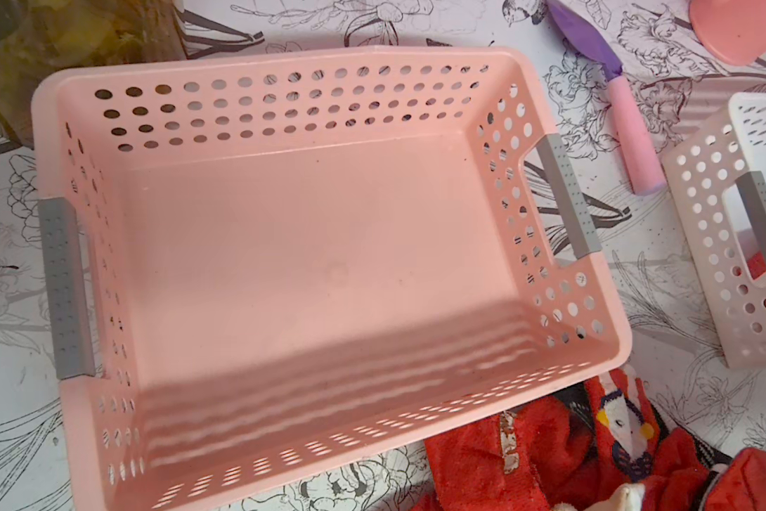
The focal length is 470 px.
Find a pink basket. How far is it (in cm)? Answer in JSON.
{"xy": [325, 285], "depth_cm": 32.4}
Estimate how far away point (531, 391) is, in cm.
25.9
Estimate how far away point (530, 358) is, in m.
0.344
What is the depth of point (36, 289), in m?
0.281
